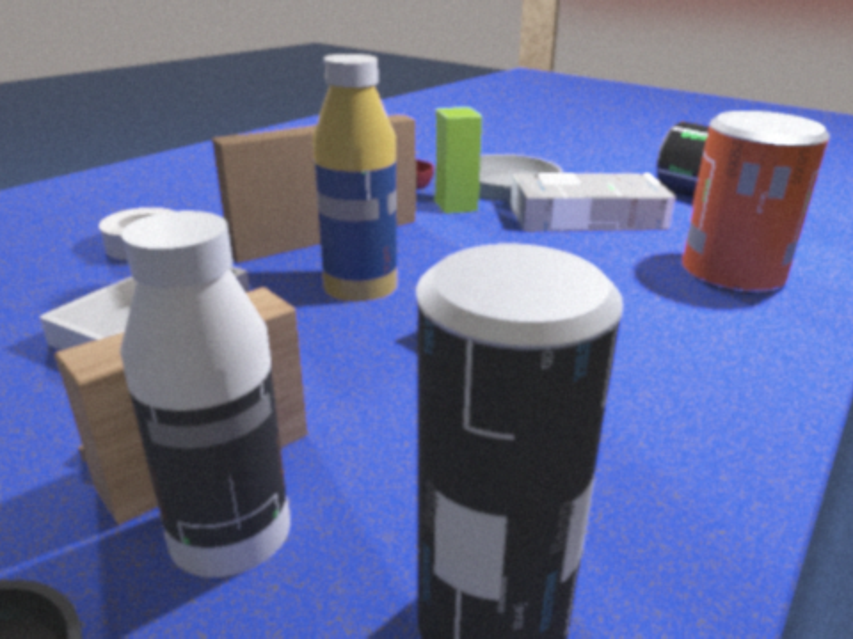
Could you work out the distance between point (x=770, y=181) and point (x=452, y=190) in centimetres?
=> 25.4
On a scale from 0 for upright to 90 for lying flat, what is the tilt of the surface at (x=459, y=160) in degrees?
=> 0
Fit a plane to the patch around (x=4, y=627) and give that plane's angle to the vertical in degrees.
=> 88
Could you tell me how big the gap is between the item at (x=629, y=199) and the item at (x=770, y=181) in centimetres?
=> 4.9
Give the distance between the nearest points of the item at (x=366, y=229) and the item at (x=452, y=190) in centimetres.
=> 12.5
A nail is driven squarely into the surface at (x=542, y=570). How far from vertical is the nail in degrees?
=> 90
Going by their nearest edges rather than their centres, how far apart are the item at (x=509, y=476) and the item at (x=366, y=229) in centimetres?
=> 22.3
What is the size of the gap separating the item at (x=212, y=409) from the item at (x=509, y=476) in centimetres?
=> 6.1
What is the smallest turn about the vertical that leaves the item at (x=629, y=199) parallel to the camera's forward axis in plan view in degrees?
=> 86
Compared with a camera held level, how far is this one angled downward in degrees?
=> 29
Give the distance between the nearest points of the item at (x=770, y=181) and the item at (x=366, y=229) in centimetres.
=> 20.9
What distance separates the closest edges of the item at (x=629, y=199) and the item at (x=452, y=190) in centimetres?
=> 3.1
